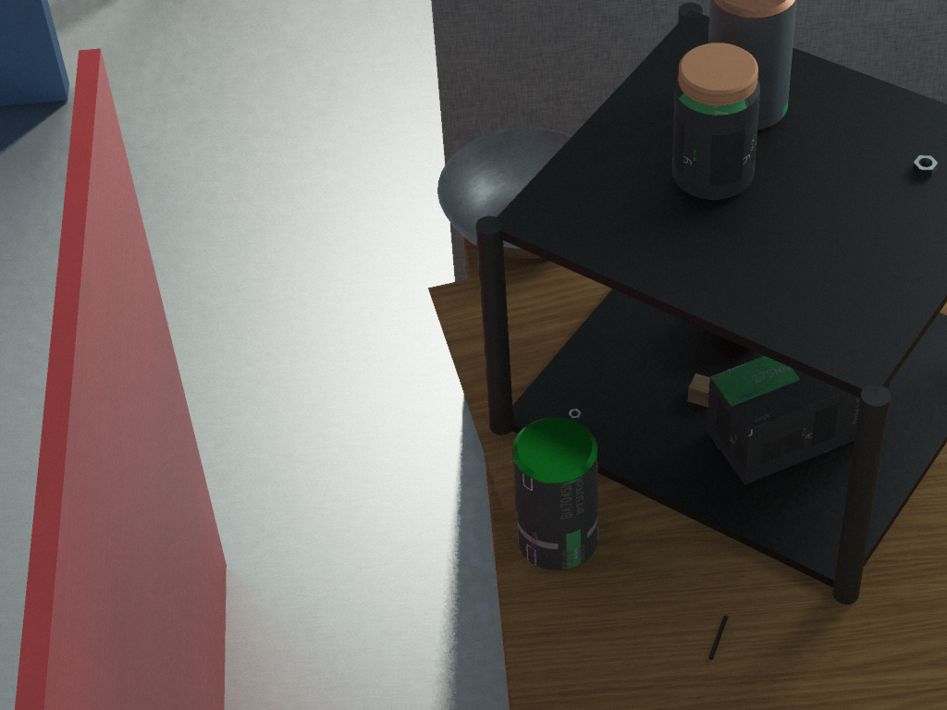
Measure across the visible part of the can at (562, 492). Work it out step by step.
Actual span ≈ 6.4 cm
Opposite edges: (515, 494), (597, 492)
Span in pixels = √((597 − 515)² + (494 − 492)²) = 82 px
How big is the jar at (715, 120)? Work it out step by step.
Actual span ≈ 12.1 cm
Opposite edges: (713, 199), (718, 43)
Span in pixels = √((718 − 713)² + (199 − 43)²) = 156 px
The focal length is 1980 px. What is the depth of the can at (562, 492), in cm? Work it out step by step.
Depth = focal length × actual span / span in pixels = 1980 × 6.4 / 82 = 154.5 cm
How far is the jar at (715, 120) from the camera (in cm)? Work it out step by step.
Depth = focal length × actual span / span in pixels = 1980 × 12.1 / 156 = 153.6 cm
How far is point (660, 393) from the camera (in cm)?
171.4
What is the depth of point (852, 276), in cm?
147.6
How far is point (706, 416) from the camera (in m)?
1.69
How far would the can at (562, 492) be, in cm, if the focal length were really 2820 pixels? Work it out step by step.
Depth = focal length × actual span / span in pixels = 2820 × 6.4 / 82 = 220.1 cm
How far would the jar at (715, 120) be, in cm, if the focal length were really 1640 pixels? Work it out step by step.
Depth = focal length × actual span / span in pixels = 1640 × 12.1 / 156 = 127.2 cm
